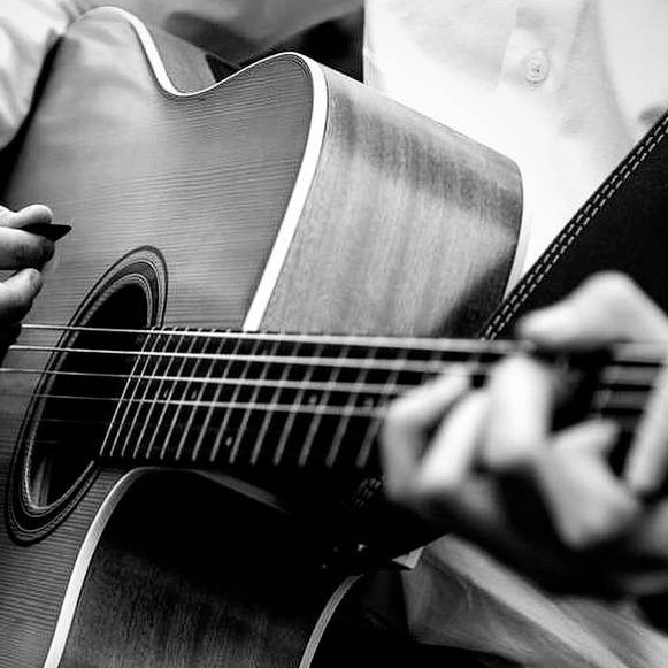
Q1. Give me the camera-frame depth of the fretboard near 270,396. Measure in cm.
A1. Somewhere near 69.6 centimetres.

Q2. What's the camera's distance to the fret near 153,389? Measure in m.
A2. I'd estimate 0.789 metres.

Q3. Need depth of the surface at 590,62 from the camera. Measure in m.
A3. It's about 0.895 metres away.

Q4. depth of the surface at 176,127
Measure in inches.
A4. I'd say 36.7 inches.

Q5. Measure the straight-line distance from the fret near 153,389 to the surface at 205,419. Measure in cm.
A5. About 6.1 centimetres.

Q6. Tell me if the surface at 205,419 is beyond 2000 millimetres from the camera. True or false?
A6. false

